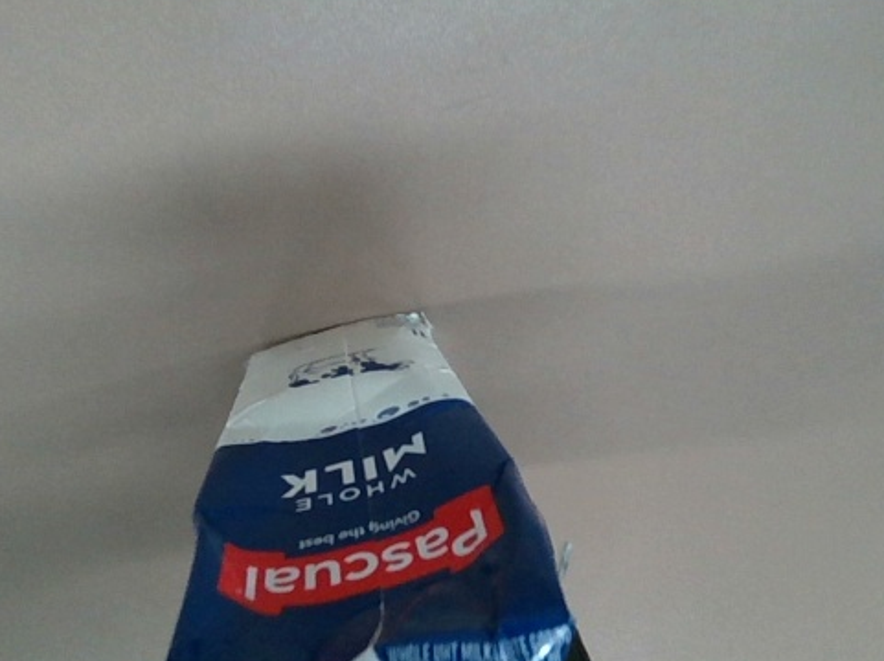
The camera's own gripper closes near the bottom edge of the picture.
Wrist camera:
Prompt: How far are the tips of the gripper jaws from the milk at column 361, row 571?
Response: Approximately 47 millimetres.

